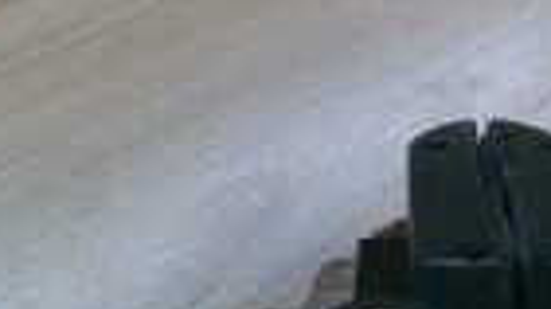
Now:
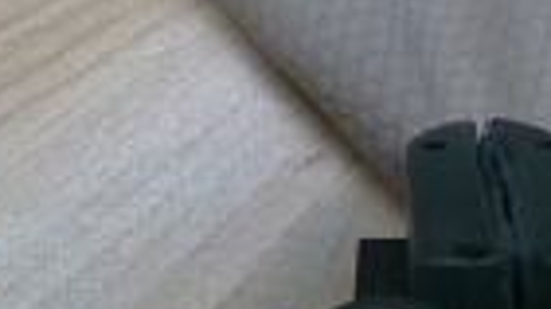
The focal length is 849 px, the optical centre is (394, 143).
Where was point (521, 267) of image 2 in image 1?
on the gripper
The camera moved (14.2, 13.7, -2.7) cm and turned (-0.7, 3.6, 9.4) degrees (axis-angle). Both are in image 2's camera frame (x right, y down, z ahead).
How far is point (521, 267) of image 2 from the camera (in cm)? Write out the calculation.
In image 1: it moves with the camera, so can't triangulate
Depth by eye ≈ 7.2 cm
